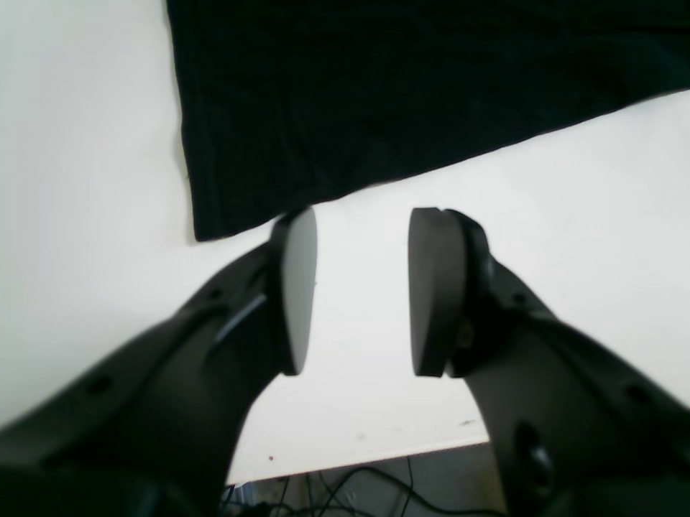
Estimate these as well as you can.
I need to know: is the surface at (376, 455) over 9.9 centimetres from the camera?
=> Yes.
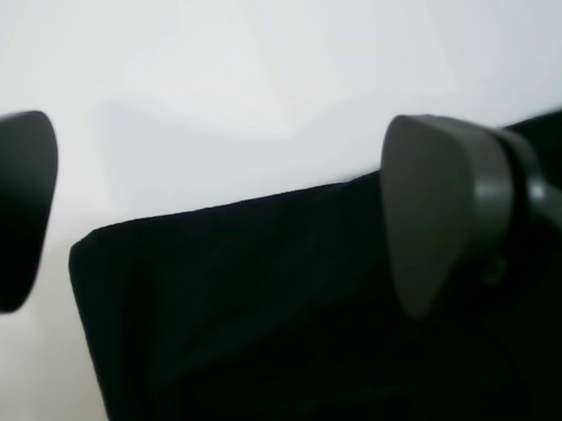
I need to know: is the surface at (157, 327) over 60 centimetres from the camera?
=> No.
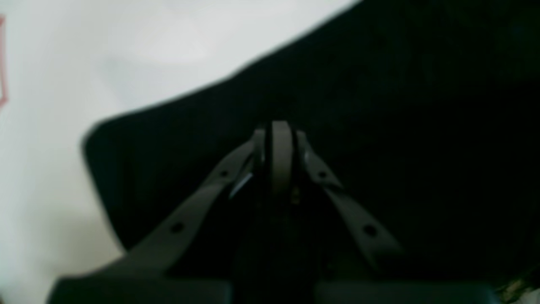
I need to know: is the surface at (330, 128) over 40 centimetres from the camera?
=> No.
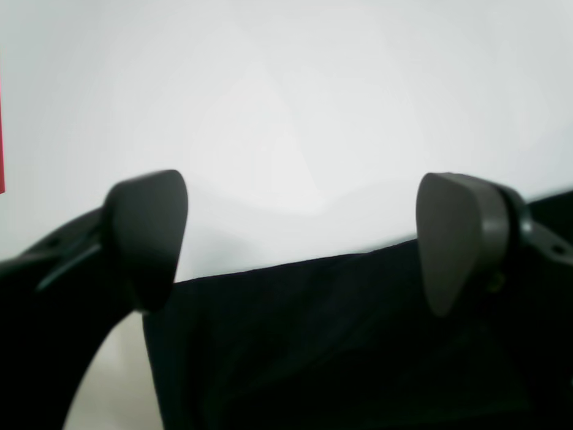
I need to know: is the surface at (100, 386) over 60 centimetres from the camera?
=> No.
